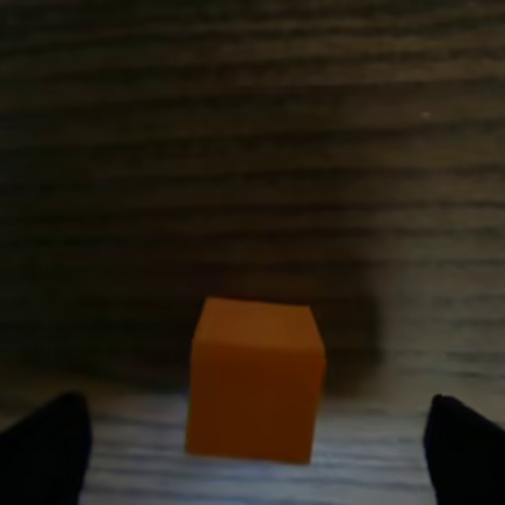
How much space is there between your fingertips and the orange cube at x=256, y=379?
approximately 16 mm
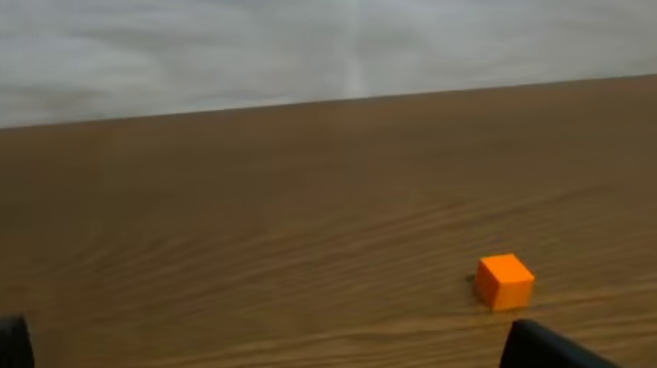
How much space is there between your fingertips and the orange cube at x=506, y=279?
approximately 285 mm
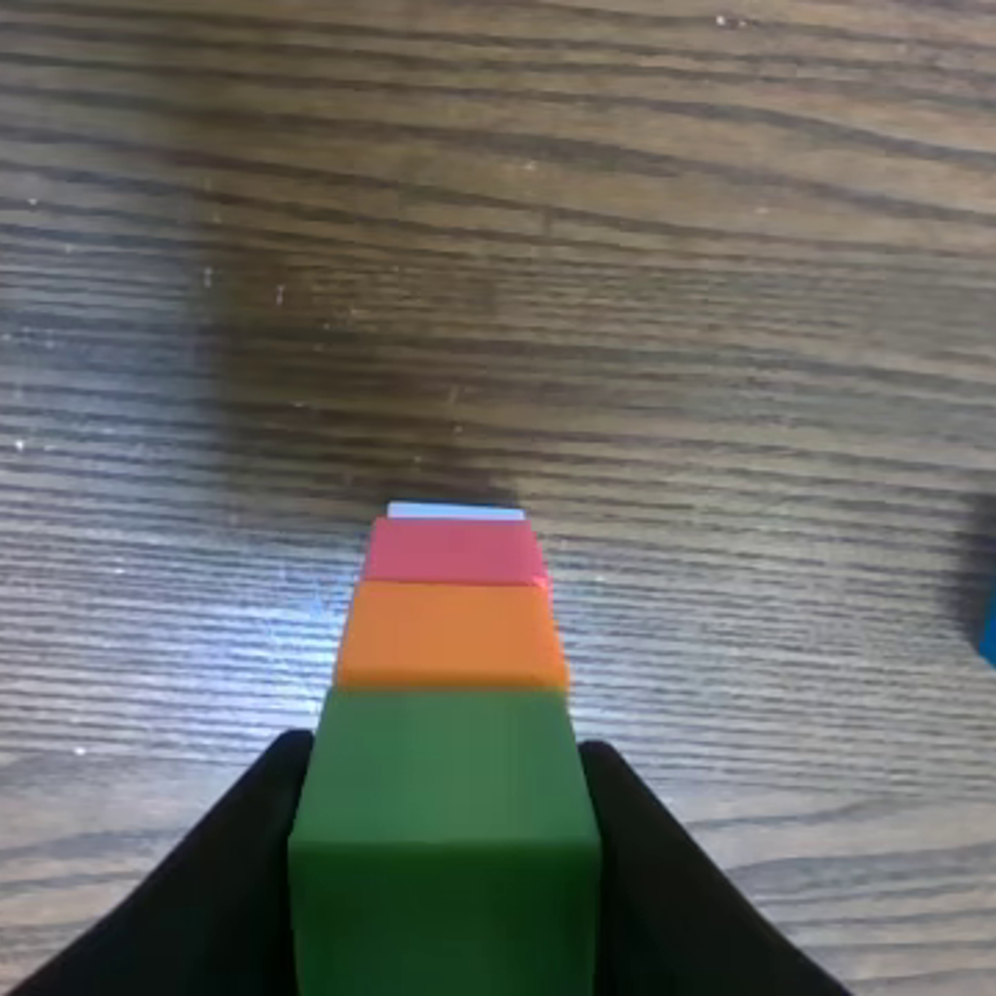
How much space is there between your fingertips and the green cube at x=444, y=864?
approximately 27 mm
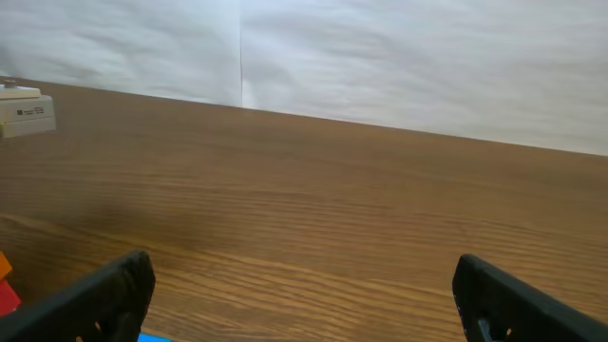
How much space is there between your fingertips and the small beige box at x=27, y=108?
approximately 225 mm
